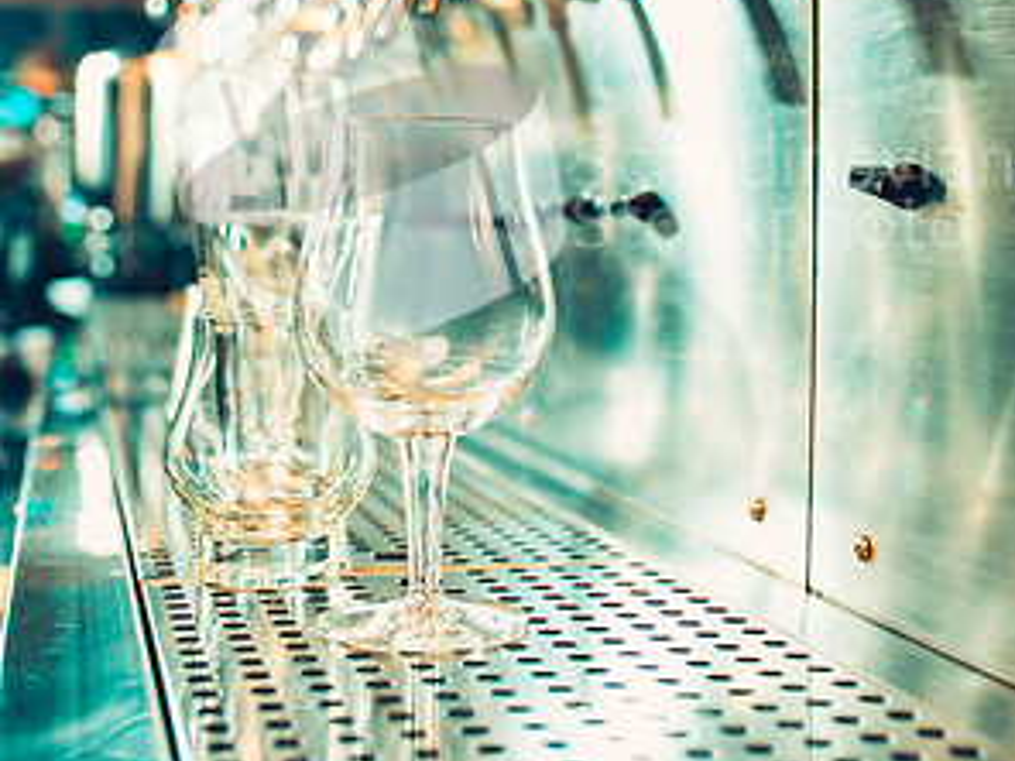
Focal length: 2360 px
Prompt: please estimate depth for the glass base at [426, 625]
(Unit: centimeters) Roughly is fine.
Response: 79cm

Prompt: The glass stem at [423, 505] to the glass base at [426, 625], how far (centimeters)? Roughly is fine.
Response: 4cm

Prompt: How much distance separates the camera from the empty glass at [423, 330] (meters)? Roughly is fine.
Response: 0.75m

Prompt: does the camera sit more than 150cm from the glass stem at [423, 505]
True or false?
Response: false

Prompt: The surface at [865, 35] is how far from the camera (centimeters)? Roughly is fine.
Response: 88cm

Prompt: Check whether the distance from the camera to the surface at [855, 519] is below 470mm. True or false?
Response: false

